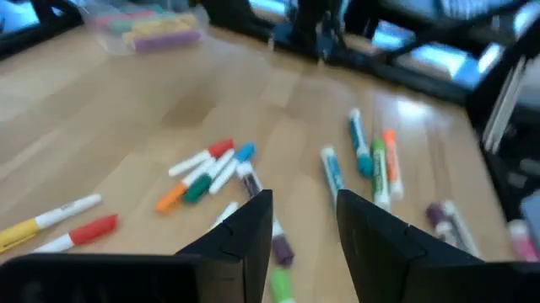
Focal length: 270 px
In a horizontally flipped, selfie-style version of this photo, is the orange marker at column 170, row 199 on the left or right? right
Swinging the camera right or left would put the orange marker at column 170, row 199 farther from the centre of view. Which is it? right
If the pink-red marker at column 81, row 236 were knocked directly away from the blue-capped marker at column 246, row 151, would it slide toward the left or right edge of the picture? left
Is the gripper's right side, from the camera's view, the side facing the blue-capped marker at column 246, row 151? no
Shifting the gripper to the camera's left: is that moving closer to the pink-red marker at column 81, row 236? yes
